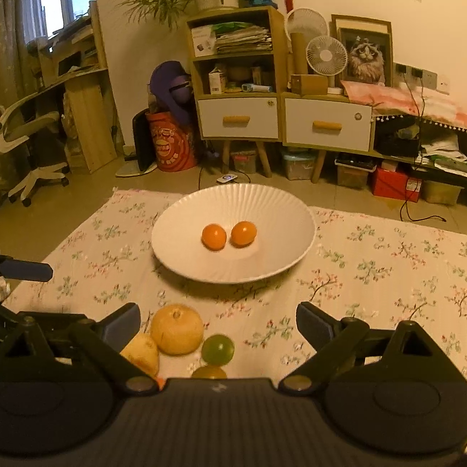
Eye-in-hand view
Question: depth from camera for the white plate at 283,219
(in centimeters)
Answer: 36.7

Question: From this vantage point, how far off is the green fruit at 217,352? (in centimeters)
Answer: 22.9

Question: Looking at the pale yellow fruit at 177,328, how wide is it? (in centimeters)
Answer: 5.0

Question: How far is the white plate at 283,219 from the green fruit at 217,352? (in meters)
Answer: 0.212

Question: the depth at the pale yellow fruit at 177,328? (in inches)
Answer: 9.2

